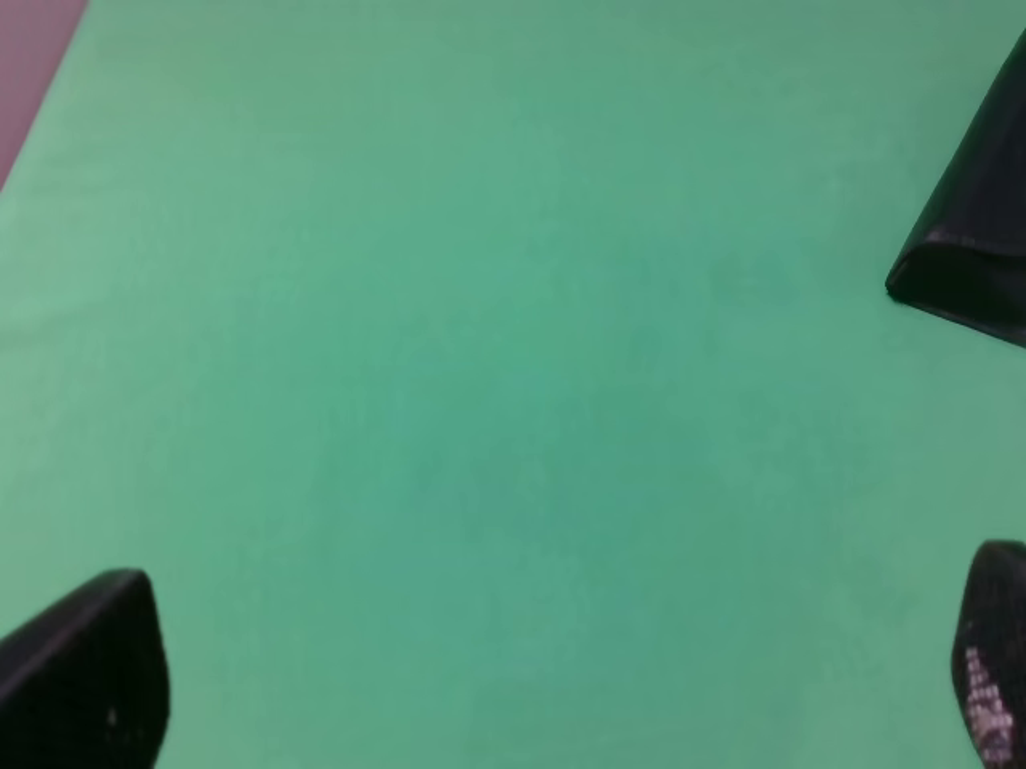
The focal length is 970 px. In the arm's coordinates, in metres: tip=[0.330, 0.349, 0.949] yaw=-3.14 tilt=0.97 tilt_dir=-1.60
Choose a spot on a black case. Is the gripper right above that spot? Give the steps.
Black case: at (970, 225)
Going straight down, the gripper lands: below the picture
Gap right in the picture ≈ 0.193 m
Gap up in the picture ≈ 0.235 m
Picture right, in the arm's axes = (cos(yaw), sin(yaw)) = (cos(-3.14), sin(-3.14)) = (-1.000, -0.002)
Picture up, in the arm's axes = (-sin(yaw), cos(yaw)) = (0.002, -1.000)
Move = gap right * picture right + gap up * picture up = 0.193 * (-1.000, -0.002) + 0.235 * (0.002, -1.000) = (-0.193, -0.235) m
Goal = tip + move = (0.330, 0.349) + (-0.193, -0.235) = (0.137, 0.114) m
Distance to move = sqrt((-0.193)^2 + (-0.235)^2) = 0.304 m
Lined up (within 0.02 m)? 0.304 >= 0.02, so no
